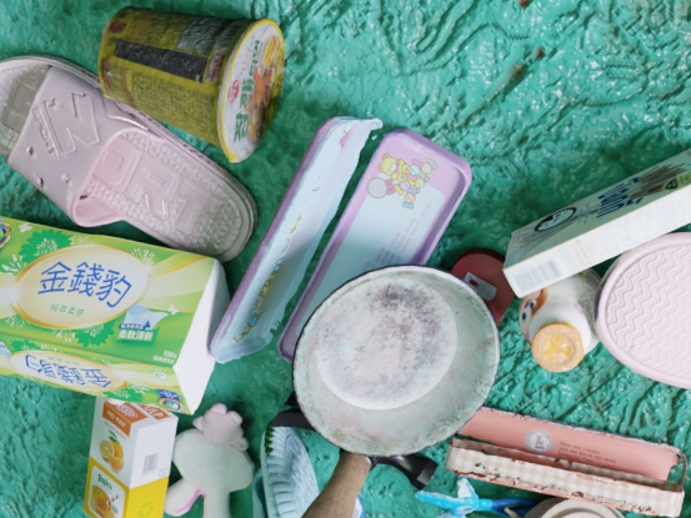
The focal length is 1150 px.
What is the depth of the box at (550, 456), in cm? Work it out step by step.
Edges: (450, 442), (683, 490)
Physical size ~ 18.3 cm
Size in the image = sqrt((683 - 450)**2 + (490 - 442)**2) = 238 px
Depth = focal length * physical size / size in the image = 1150 * 18.3 / 238 = 88.4 cm
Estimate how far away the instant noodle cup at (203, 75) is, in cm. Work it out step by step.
Edges: (98, 73), (284, 73)
Physical size ~ 13.2 cm
Size in the image = 284 - 98 = 186 px
Depth = focal length * physical size / size in the image = 1150 * 13.2 / 186 = 81.6 cm
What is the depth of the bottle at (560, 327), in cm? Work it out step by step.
Edges: (562, 279), (562, 372)
Physical size ~ 6.6 cm
Size in the image = 372 - 279 = 93 px
Depth = focal length * physical size / size in the image = 1150 * 6.6 / 93 = 81.6 cm
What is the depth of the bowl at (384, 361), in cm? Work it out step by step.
Edges: (293, 361), (499, 361)
Physical size ~ 15.4 cm
Size in the image = 499 - 293 = 206 px
Depth = focal length * physical size / size in the image = 1150 * 15.4 / 206 = 86.0 cm
